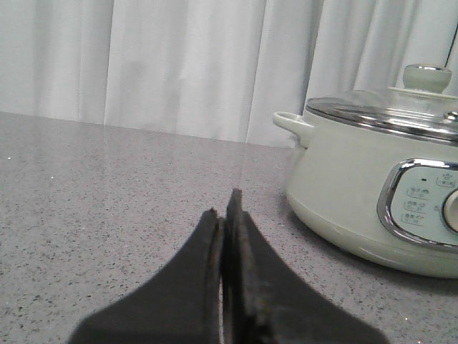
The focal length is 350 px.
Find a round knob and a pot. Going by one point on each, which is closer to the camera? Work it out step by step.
Round knob: pixel (430, 78), depth ≈ 36.7 cm
Pot: pixel (373, 183), depth ≈ 31.0 cm
Comparison: 31.0 < 36.7
Answer: pot
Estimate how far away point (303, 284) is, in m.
0.075
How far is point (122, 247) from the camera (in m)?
0.317
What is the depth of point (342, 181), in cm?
33.0
